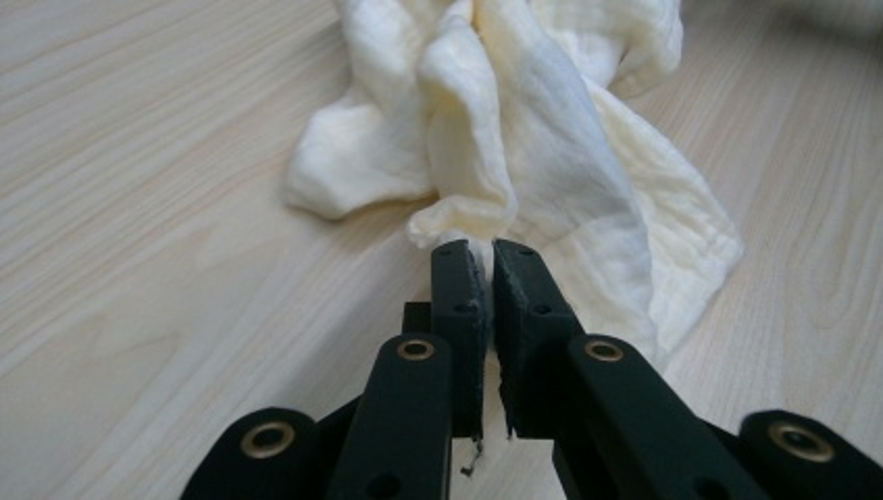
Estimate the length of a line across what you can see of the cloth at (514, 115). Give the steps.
Real size: about 14.7 cm
Edges: (348, 42), (719, 206)
Size in pixels = sqrt((719 - 348)^2 + (206 - 42)^2) = 406 px
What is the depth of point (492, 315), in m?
0.097
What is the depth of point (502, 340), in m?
0.089
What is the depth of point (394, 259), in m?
0.154
